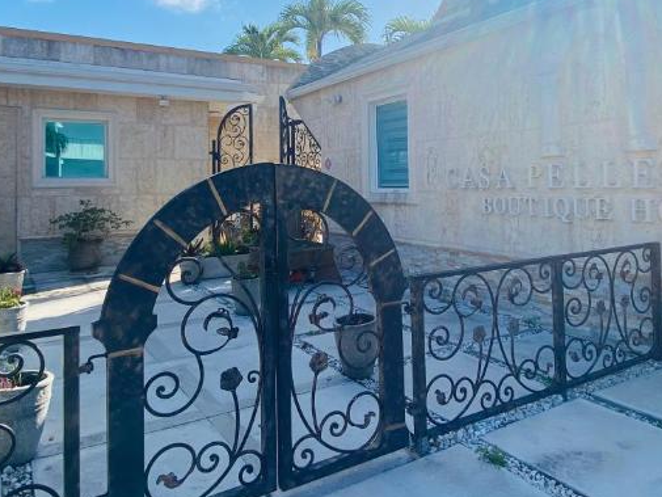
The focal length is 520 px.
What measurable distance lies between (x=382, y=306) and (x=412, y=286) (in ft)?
0.75

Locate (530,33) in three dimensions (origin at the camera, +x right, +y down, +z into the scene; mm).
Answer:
(2375, -2564, 5689)

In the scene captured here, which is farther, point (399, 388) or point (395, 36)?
point (395, 36)

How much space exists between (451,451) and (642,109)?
3596mm

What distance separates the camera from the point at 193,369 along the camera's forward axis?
523cm

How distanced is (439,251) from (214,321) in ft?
10.8

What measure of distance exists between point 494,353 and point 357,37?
54.5 ft

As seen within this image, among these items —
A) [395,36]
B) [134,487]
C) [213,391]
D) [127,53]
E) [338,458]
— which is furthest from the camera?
[395,36]

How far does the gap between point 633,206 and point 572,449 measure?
2.62 meters

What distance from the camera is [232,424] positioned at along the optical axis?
403 centimetres

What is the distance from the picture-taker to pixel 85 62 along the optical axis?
42.1 ft

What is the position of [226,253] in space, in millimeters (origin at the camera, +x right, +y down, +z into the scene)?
(-1847, -4, 9651)

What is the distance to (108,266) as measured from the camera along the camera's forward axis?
1015 cm

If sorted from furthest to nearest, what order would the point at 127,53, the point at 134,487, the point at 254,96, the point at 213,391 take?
the point at 127,53 > the point at 254,96 > the point at 213,391 > the point at 134,487

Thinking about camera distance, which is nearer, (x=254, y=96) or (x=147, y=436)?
(x=147, y=436)

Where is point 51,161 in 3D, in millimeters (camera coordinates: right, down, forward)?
(-5047, -1672, 9684)

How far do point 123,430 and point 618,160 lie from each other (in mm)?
4830

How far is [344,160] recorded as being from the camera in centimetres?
959

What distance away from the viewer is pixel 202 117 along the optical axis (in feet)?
35.0

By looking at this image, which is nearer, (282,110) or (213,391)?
(213,391)

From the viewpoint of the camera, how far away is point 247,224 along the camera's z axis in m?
10.0

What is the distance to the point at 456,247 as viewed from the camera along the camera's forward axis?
7.25 m

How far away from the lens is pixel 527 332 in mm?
6000
